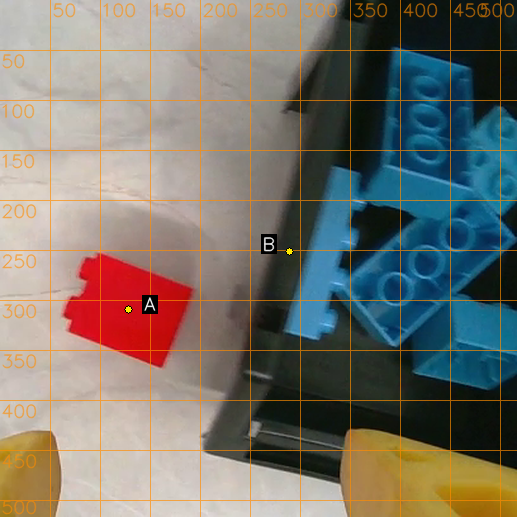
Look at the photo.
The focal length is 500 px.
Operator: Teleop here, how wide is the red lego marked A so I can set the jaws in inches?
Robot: 1.5
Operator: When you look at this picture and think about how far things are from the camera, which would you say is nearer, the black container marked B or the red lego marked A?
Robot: black container
